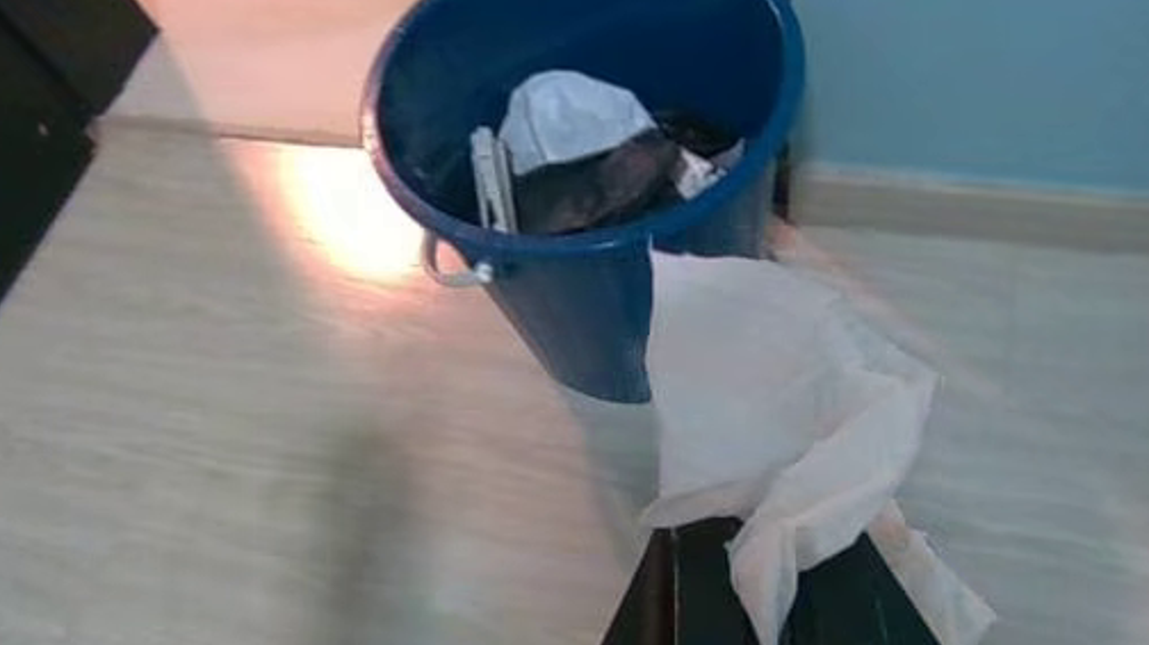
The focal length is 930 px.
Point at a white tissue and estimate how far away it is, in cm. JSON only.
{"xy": [566, 115], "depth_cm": 71.8}
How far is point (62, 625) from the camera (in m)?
0.754
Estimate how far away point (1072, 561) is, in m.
0.658
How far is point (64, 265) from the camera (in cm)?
93.1
